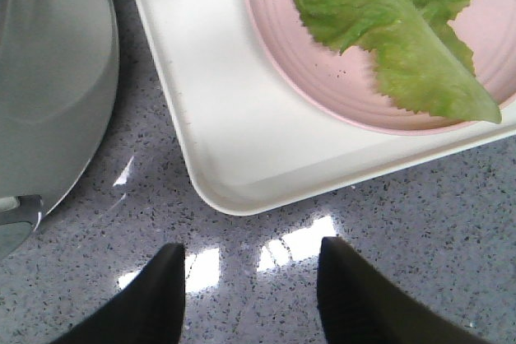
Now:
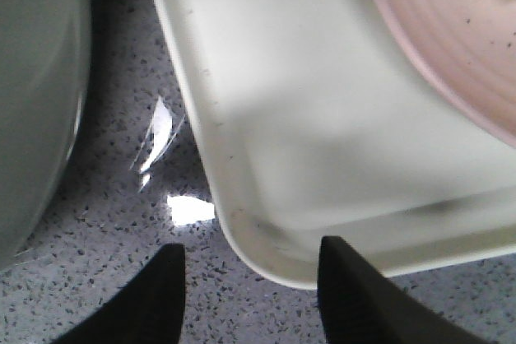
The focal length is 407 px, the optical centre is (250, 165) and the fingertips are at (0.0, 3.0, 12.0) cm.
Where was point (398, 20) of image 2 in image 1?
[278, 62]
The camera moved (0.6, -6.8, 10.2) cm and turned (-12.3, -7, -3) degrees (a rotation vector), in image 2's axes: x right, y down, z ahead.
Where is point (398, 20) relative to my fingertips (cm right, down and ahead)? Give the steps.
Match in image 1: (278, 62)
Lens distortion: small
With the camera's turn undone = (278, 62) rotated by (12.3, 7, 3) degrees = (342, -38)
Shift in y = -38 - 20 = -58 px
Pixels from centre = -38 - 165 = -203 px
Depth = (focal length * move down - pixels from centre * move ahead) / shift = (407 * (-6.8) - (-203) * 10.2) / (-58) = (-2767.6 - (-2070.6)) / (-58) = -697 / (-58) = 12.0 cm
Right of the camera = (x - centre x) * depth / focal length = (398 - 250) * 12.0 / 407 = 4.4 cm
Down from the camera = (y - centre y) * depth / focal length = (20 - 165) * 12.0 / 407 = -4.3 cm
Offset = (right, down, depth) - fingertips = (4.4, -4.3, 12.0) - (0.0, 3.0, 12.0) = (4.4, -7.3, 0.0) cm
Would the fingertips close on that exact spot? no
